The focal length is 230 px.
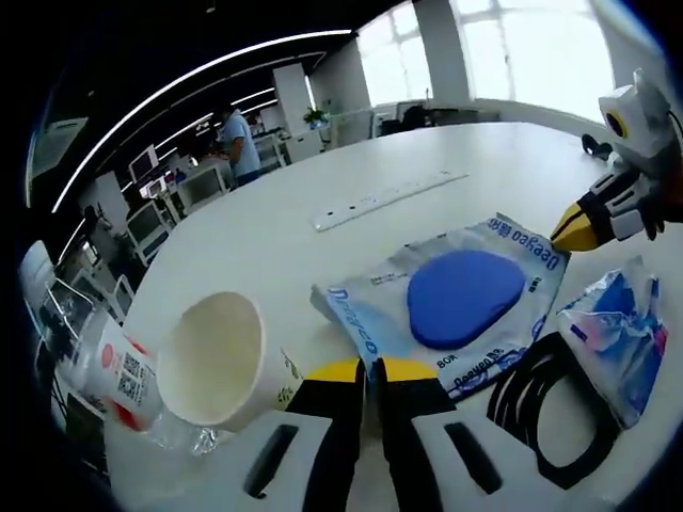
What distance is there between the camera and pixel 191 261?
33.3 cm

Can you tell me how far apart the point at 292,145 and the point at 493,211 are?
9.332 feet

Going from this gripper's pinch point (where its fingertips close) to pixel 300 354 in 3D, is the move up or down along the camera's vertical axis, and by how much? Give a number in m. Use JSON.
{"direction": "down", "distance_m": 0.019}

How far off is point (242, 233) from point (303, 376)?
0.309 meters

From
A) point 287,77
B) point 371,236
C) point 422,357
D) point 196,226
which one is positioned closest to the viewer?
point 422,357

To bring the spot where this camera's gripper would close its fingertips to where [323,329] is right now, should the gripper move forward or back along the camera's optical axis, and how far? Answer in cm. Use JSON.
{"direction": "forward", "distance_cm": 4.9}

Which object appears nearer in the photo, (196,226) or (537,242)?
(537,242)

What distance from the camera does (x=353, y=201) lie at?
0.354 meters

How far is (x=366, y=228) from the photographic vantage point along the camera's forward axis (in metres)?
0.277

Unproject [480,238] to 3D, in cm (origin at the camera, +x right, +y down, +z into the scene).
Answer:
(11.7, -2.5, 20.3)

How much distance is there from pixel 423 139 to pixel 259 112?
210.95 inches

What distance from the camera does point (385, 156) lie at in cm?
55.2

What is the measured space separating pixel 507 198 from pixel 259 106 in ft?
19.402

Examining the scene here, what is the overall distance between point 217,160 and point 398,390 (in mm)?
2380

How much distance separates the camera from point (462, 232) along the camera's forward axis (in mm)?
213

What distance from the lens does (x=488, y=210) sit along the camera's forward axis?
259 millimetres

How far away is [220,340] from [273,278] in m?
0.138

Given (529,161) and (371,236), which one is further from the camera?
(529,161)

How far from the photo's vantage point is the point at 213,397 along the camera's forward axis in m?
0.089

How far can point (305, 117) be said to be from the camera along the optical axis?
2.924 metres

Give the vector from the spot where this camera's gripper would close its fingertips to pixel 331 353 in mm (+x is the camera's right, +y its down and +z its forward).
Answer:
(-21, 15, 30)

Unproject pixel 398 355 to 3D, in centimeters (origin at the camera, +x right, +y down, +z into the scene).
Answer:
(2.2, 5.8, 13.3)

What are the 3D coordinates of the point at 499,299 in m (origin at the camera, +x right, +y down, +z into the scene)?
(0.100, 0.026, 0.143)

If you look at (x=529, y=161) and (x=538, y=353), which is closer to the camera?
(x=538, y=353)

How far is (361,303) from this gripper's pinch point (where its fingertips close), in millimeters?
45

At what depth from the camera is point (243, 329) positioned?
0.324ft

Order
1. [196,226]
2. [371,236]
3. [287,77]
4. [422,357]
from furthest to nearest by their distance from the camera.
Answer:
[287,77], [196,226], [371,236], [422,357]
